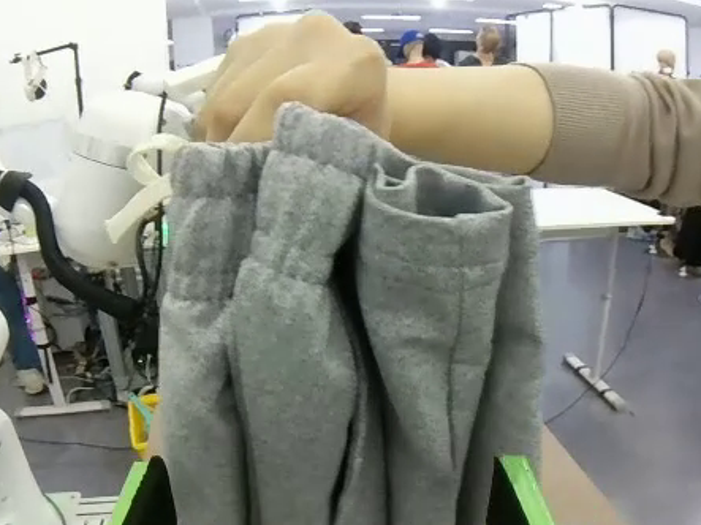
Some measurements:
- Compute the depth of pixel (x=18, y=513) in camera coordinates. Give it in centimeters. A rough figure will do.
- 68 centimeters.
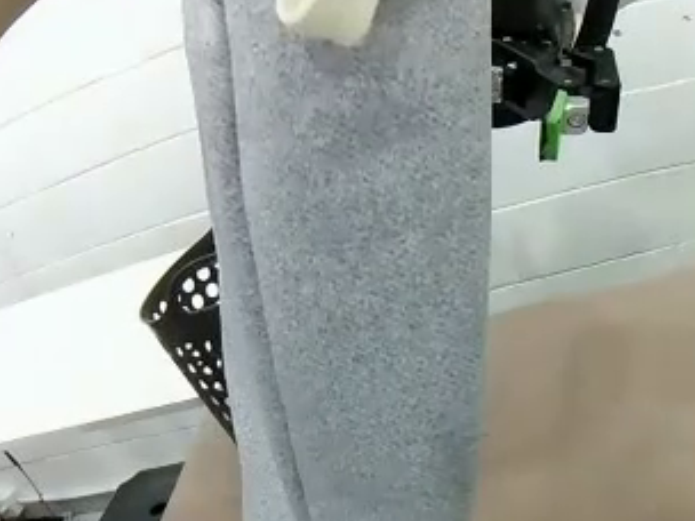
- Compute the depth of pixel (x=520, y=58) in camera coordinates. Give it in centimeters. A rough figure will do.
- 42 centimeters.
